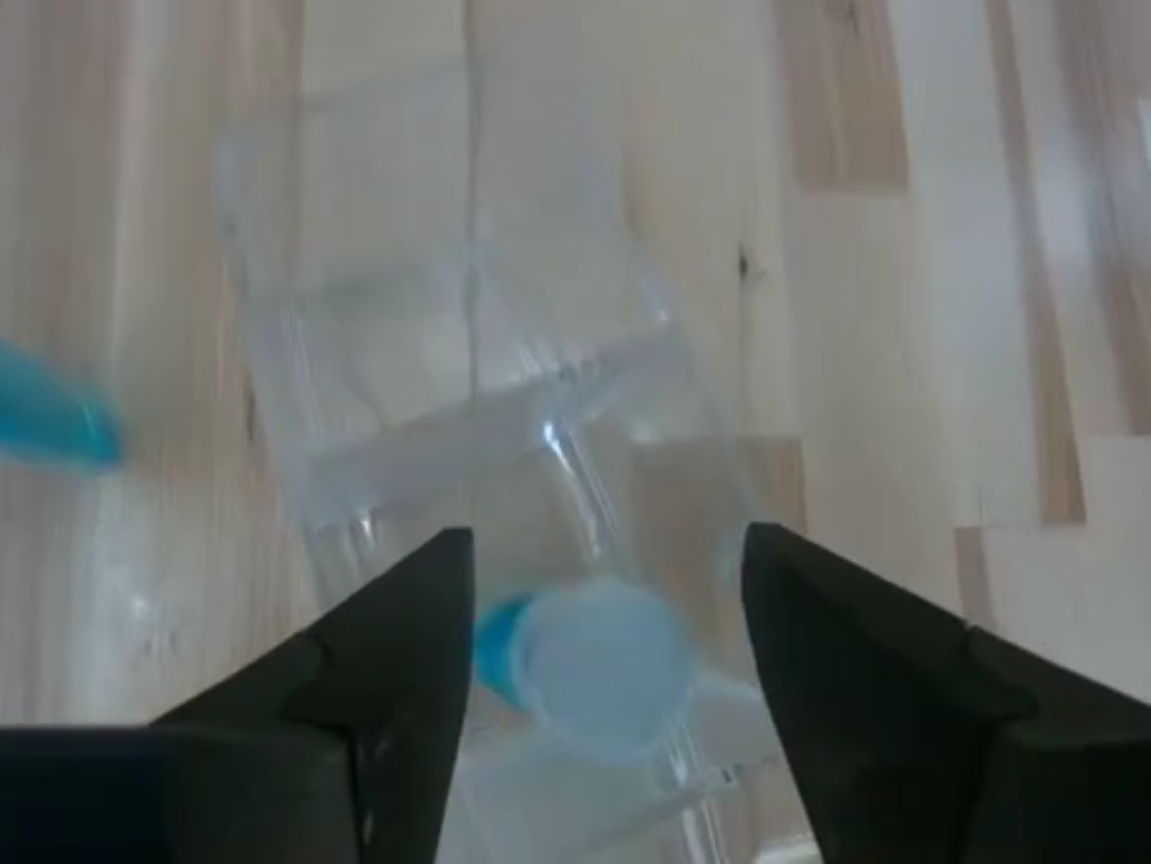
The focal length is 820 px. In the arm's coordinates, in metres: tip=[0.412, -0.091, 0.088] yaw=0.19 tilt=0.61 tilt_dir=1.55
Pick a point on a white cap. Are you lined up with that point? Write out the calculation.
White cap: at (593, 676)
Going straight down, the gripper lands at: (530, 588)
Error right in the picture ≈ -0.002 m
Error up in the picture ≈ -0.016 m
Picture right, in the arm's axes = (cos(yaw), sin(yaw)) = (cos(0.19), sin(0.19)) = (0.982, 0.189)
Picture up, in the arm's axes = (-sin(yaw), cos(yaw)) = (-0.189, 0.982)
Move = error right × picture right + error up × picture up = -0.002 × (0.982, 0.189) + (-0.016) × (-0.189, 0.982) = (0.001, -0.016) m
New position = tip + move = (0.412, -0.091) + (0.001, -0.016) = (0.413, -0.107) m
Distance to move = √(0.001² + (-0.016)²) = 0.016 m
Lined up (within 0.02 m)? 0.016 < 0.02, so yes
